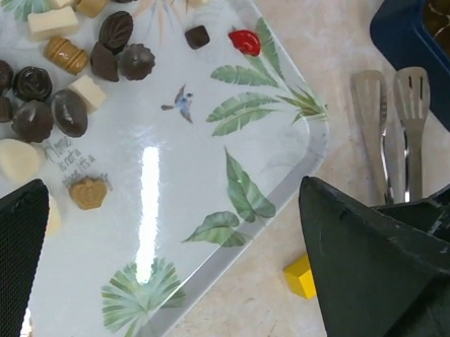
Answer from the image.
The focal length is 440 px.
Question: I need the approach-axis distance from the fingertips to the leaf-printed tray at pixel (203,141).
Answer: 0.161 meters

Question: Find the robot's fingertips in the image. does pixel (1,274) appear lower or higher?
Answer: lower

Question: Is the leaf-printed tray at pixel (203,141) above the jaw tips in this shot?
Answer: yes

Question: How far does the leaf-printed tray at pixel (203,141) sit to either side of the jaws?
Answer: right by 0.026 meters

